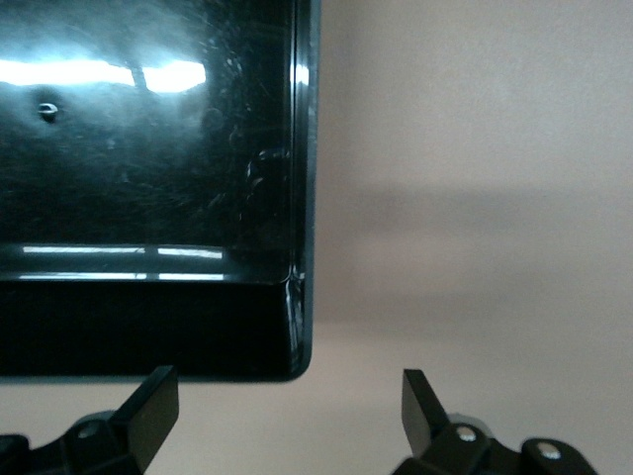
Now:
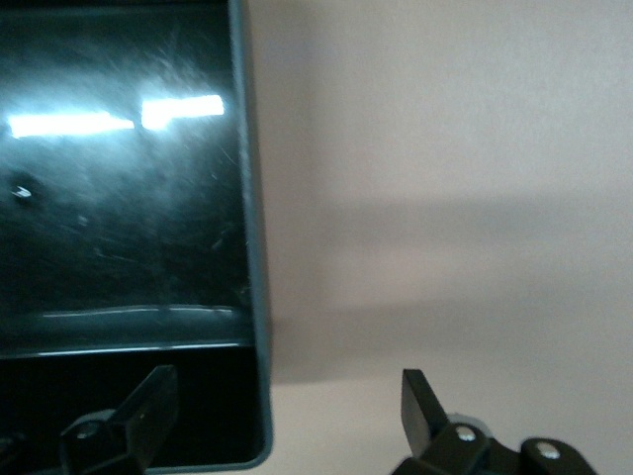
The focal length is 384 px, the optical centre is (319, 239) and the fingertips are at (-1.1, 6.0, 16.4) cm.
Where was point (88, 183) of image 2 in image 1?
[119, 105]
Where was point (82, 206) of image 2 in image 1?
[111, 128]
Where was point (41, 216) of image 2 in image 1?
[66, 134]
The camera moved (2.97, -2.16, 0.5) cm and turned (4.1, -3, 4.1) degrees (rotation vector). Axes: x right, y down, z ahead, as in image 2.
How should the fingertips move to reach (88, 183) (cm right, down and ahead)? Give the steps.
Match in image 1: (119, 105)
Lens distortion: small
Corrected for the turn = (119, 105) rotated by (-4.1, 3, -4.1) degrees = (140, 151)
Parallax in x = 140 - 88 = 52 px
Pixels from centre = 140 - 319 = -179 px
Depth = (focal length × move right - pixels from centre × move ahead) / parallax = (384 × 2.97 - (-179) × 0.5) / 52 = (1140.48 - (-89.5)) / 52 = 1229.98 / 52 = 23.7 cm
Right of the camera = (x - centre x) × depth / focal length = (88 - 319) × 23.7 / 384 = -14.3 cm
Down from the camera = (y - centre y) × depth / focal length = (183 - 239) × 23.7 / 384 = -3.5 cm
Offset = (right, down, depth) - fingertips = (-14.3, -3.5, 23.7) - (-1.1, 6.0, 16.4) = (-13.2, -9.5, 7.3) cm
Between the fingers? no
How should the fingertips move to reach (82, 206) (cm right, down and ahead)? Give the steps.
Match in image 1: (111, 128)
Lens distortion: small
Corrected for the turn = (111, 128) rotated by (-4.1, 3, -4.1) degrees = (133, 173)
Parallax in x = 133 - 82 = 51 px
Pixels from centre = 133 - 319 = -186 px
Depth = (focal length × move right - pixels from centre × move ahead) / parallax = (384 × 2.97 - (-186) × 0.5) / 51 = (1140.48 - (-93)) / 51 = 1233.48 / 51 = 24.2 cm
Right of the camera = (x - centre x) × depth / focal length = (82 - 319) × 24.2 / 384 = -14.9 cm
Down from the camera = (y - centre y) × depth / focal length = (206 - 239) × 24.2 / 384 = -2.1 cm
Offset = (right, down, depth) - fingertips = (-14.9, -2.1, 24.2) - (-1.1, 6.0, 16.4) = (-13.8, -8.1, 7.8) cm
Between the fingers? no
